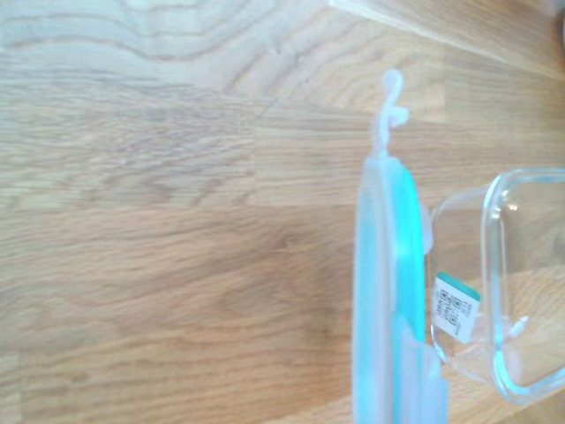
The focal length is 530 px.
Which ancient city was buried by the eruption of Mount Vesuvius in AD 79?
Pompeii
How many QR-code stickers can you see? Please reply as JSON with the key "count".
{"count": 1}
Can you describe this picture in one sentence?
A clear container with a small QR-code label lies on a wooden surface, next to a translucent lid with a turquoise seal that is seen edge-on.
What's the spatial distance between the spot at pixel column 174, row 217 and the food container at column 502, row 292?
25 cm
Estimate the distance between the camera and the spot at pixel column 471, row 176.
35 cm
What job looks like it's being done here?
It looks like a lid is being handled beside a clear container, perhaps to put it on or after taking it off.
